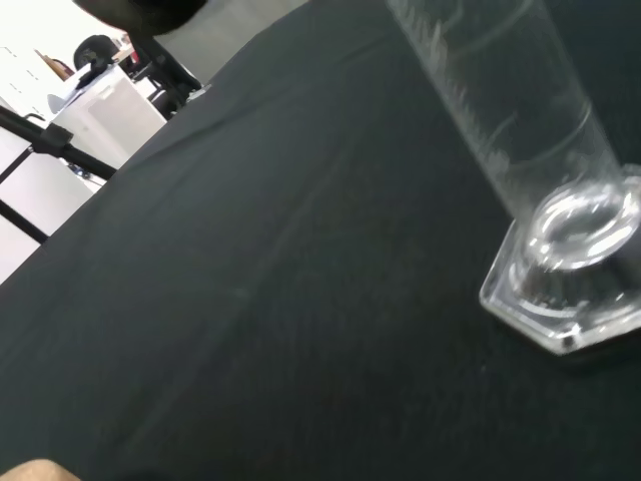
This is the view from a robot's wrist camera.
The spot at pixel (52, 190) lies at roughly 262.3 cm from the camera.
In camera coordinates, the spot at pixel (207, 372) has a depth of 25.0 cm.
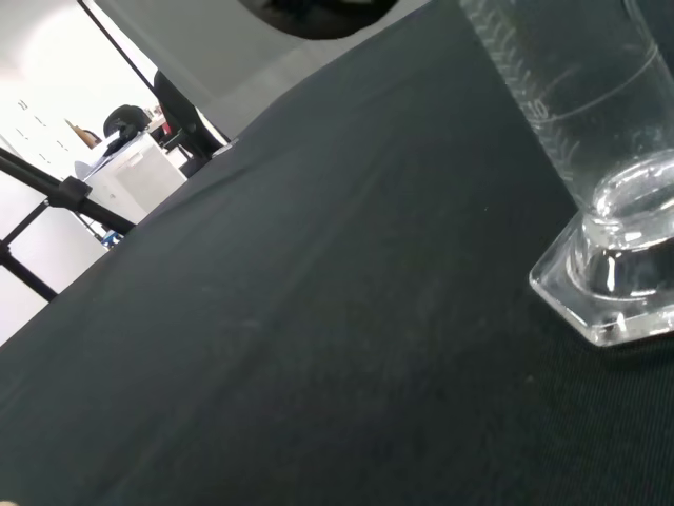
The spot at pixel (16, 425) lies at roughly 37.4 cm from the camera.
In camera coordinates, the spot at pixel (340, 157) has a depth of 40.7 cm.
